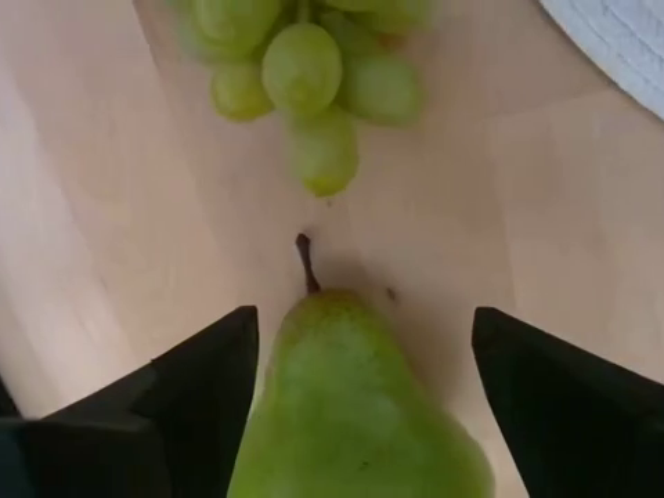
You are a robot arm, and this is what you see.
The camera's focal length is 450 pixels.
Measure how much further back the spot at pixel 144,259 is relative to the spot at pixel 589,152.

2.8 cm

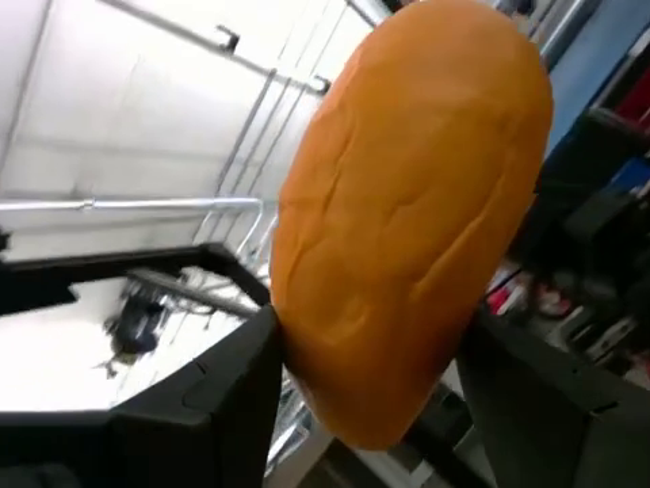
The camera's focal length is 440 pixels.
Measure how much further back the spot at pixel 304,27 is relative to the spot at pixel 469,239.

244.4 cm

